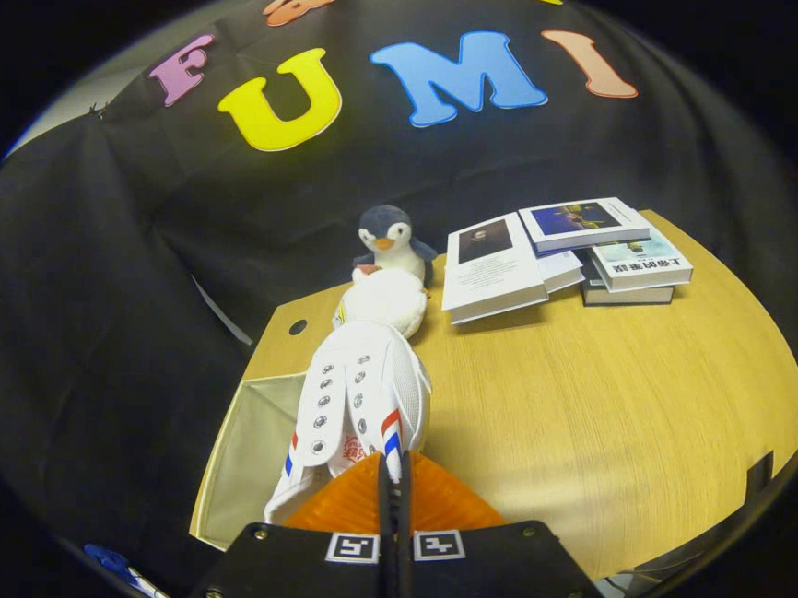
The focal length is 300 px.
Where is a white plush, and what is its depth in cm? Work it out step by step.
Pixel: (383, 299)
Opposite edges: (343, 295), (425, 306)
Apparent span = √((425 − 343)² + (306 − 295)²) = 83 px
Actual span ≈ 15.1 cm
Distance = focal length × actual span ÷ apparent span = 300 × 15.1 ÷ 83 = 54.6 cm
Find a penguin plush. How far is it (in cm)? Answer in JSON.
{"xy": [404, 252], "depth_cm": 58.1}
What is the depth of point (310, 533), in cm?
6.9
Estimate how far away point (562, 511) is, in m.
0.25
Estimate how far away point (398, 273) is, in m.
0.54
